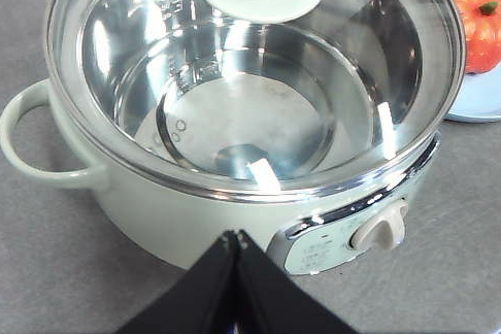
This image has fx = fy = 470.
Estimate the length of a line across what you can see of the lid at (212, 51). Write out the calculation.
Physical size ≈ 23.5 cm
Edge pixels: (47, 49), (462, 55)
Size in pixels = √((462 − 47)² + (55 − 49)²) = 415 px
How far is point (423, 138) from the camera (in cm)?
23.2
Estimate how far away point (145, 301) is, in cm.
32.3
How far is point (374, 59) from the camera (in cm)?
32.1
